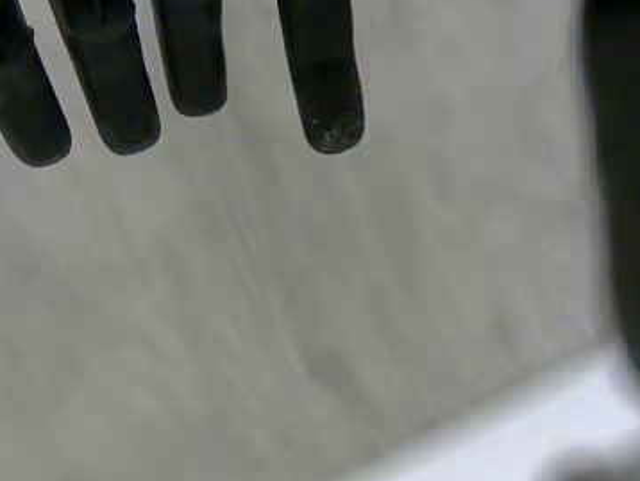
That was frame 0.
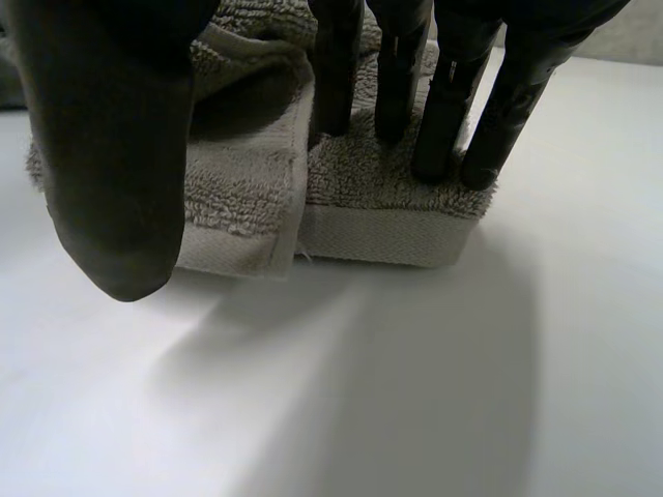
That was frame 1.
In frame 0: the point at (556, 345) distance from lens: 704 millimeters.
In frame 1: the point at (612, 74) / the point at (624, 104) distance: 120 millimeters.
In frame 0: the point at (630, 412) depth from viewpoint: 581 millimeters.
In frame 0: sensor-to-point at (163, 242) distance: 566 millimeters.
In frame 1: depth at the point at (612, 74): 502 millimeters.
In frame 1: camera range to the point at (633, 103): 420 millimeters.
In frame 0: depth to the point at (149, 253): 561 millimeters.
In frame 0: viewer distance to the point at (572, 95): 731 millimeters.
